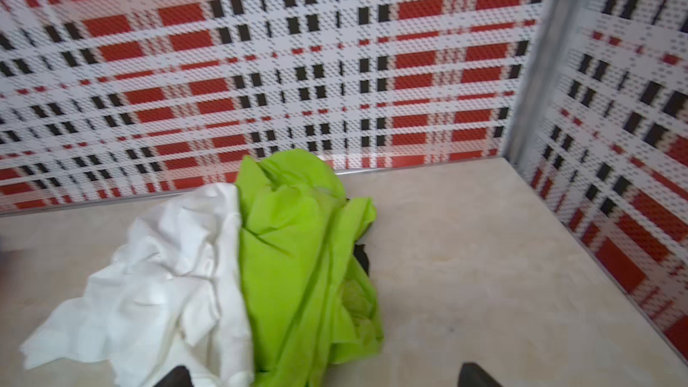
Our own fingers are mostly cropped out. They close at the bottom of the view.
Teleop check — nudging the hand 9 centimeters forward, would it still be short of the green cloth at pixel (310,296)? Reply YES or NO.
YES
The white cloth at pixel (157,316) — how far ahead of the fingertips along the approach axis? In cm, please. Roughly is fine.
~14 centimeters
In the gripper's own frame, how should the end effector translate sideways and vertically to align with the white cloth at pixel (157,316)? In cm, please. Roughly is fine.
Left 16 centimeters; down 11 centimeters
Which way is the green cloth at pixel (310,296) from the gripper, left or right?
Left
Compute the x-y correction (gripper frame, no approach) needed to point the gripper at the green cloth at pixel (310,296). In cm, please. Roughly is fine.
Left 1 centimeter / down 9 centimeters
